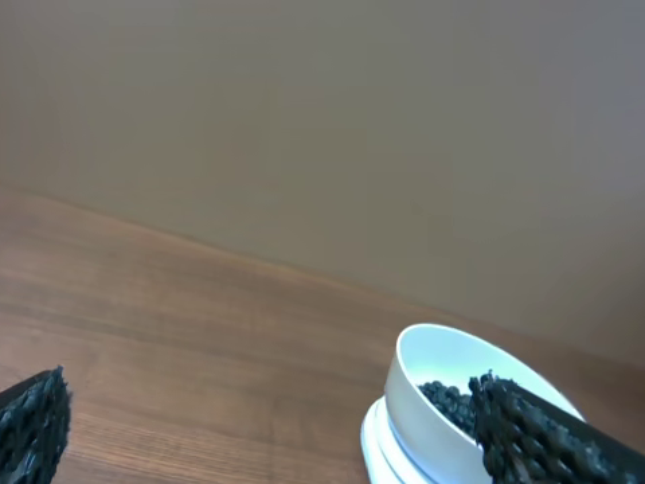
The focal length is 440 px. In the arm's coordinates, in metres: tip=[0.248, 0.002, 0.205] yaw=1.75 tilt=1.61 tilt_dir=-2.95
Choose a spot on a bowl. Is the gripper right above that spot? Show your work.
Bowl: at (444, 355)
Spot straight below the gripper: below the picture
Error right in the picture ~ 0.215 m
Error up in the picture ~ 0.273 m
Picture right, in the arm's axes = (cos(yaw), sin(yaw)) = (cos(1.75), sin(1.75)) = (-0.178, 0.984)
Picture up, in the arm's axes = (-sin(yaw), cos(yaw)) = (-0.984, -0.178)
Move = error right * picture right + error up * picture up = 0.215 * (-0.178, 0.984) + 0.273 * (-0.984, -0.178) = (-0.307, 0.163) m
New position = tip + move = (0.248, 0.002) + (-0.307, 0.163) = (-0.059, 0.165) m
Distance to move = sqrt((-0.307)**2 + 0.163**2) = 0.348 m
Lined up (within 0.02 m)? 0.348 >= 0.02, so no
